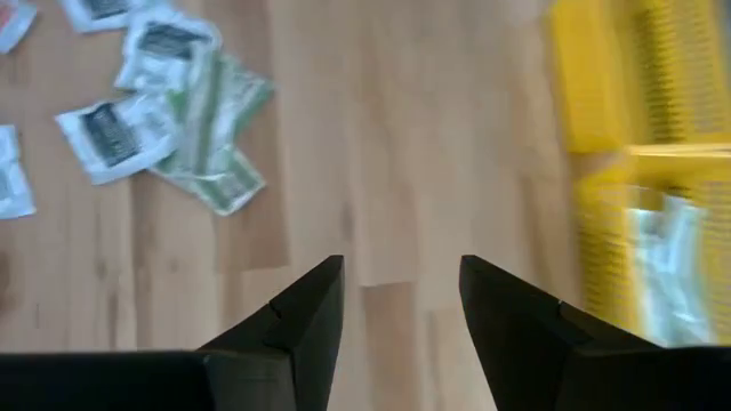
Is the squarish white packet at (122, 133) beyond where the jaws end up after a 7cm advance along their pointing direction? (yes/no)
yes
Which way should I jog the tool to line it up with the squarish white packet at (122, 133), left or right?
left
